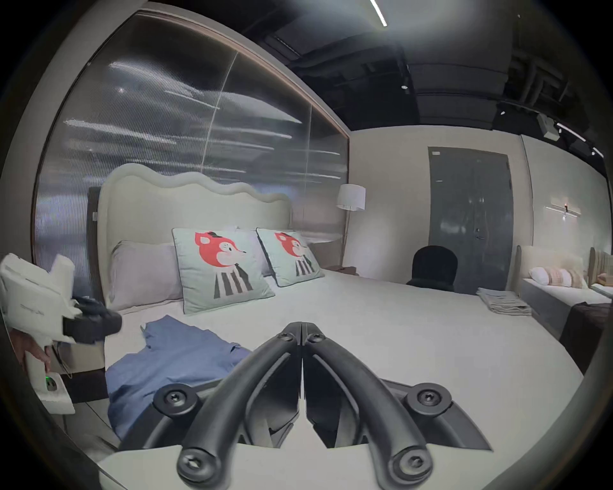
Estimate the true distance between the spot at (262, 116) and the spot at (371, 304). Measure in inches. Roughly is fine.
approx 68 in
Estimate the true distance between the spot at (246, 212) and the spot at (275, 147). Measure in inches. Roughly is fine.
approx 29 in
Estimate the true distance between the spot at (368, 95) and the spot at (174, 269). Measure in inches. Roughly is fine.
approx 155 in
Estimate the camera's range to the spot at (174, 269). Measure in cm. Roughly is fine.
Roughly 63 cm.
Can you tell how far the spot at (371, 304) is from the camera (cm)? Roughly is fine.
It's about 78 cm away.
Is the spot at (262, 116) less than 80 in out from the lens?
Yes.
